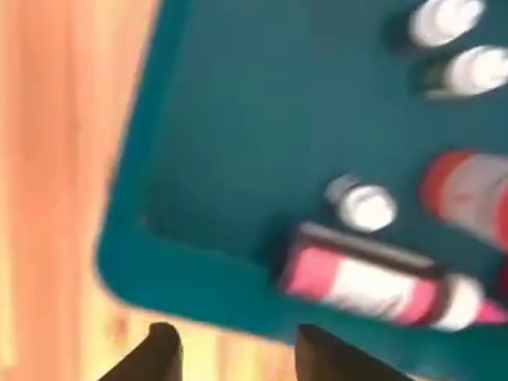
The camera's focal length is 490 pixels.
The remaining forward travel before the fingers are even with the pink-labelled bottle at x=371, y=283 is 0.105 meters.
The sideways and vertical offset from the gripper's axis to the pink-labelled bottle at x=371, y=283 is 0.070 meters right and 0.032 meters down.
